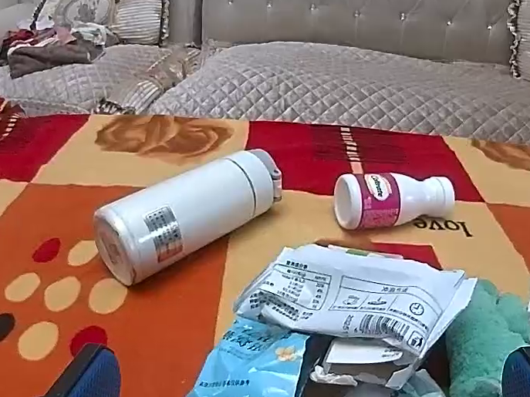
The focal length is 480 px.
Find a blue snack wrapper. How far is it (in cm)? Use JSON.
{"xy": [241, 384], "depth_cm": 22.6}
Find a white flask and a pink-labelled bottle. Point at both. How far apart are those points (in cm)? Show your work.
White flask: pixel (180, 214), depth ~ 35.2 cm
Pink-labelled bottle: pixel (388, 199), depth ~ 40.9 cm
Gap in the image plane ~ 16.7 cm
Depth gap = 40.9 - 35.2 = 5.7 cm
Total distance = sqrt(gap in the image plane**2 + depth gap**2) = sqrt(16.7**2 + 5.7**2) = 17.6 cm
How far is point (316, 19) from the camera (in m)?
1.527
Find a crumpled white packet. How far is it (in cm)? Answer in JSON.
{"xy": [357, 299], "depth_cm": 24.9}
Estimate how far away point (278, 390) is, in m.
0.219
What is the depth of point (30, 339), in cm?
29.2
